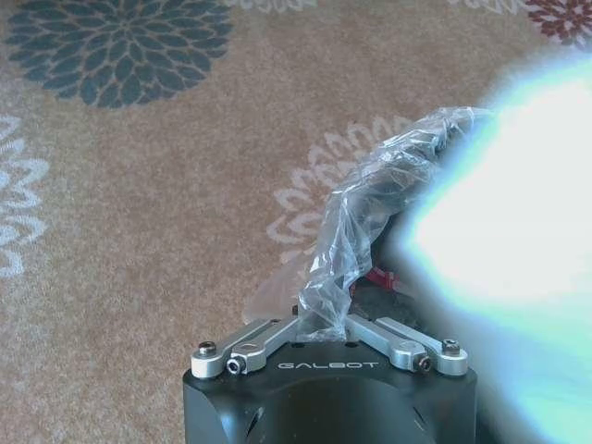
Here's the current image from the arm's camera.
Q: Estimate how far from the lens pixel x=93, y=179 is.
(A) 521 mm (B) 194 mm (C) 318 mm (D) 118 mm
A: A
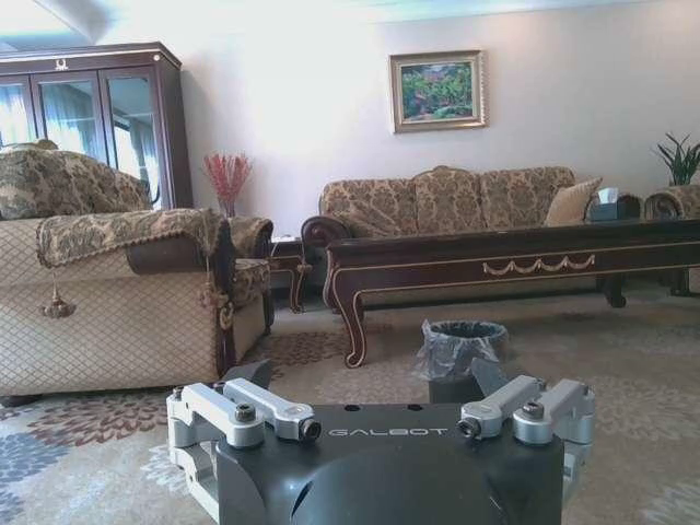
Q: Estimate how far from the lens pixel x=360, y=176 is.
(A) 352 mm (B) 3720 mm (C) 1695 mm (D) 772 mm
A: B
